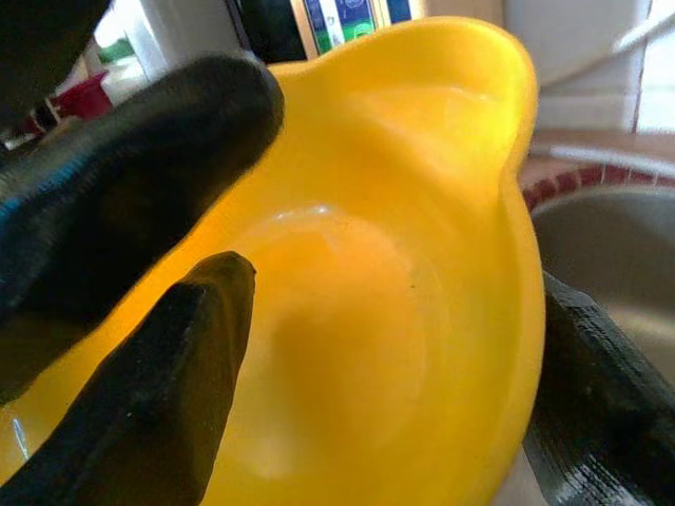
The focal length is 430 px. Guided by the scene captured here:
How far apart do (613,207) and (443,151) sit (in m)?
0.327

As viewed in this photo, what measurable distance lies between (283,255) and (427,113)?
62mm

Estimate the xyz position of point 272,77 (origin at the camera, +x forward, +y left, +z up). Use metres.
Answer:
(0.072, 0.011, 0.029)

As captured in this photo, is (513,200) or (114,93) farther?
(114,93)

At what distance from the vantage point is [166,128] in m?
0.062

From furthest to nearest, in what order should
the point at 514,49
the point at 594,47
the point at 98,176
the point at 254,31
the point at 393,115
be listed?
the point at 254,31 > the point at 594,47 > the point at 393,115 > the point at 514,49 > the point at 98,176

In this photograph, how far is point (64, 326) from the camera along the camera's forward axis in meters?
0.065

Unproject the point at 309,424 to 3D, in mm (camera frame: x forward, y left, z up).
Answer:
(110, 7, -47)

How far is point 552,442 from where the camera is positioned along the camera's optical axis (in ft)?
0.218

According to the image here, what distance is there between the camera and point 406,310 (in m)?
0.113

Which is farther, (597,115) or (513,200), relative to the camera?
(597,115)

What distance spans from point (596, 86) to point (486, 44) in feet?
1.302

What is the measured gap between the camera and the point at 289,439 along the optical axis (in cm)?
10.9

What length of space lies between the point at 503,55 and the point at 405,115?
2.9 centimetres

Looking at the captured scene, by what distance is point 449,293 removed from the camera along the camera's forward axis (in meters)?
0.103

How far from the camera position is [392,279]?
118 millimetres

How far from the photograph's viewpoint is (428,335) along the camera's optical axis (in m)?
0.105

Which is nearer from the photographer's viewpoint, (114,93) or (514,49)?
(514,49)

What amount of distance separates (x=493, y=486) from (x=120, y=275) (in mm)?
62

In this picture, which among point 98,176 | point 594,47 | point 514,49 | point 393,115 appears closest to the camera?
point 98,176

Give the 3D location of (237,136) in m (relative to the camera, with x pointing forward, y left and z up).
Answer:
(0.067, 0.016, 0.018)

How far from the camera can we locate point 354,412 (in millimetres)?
107
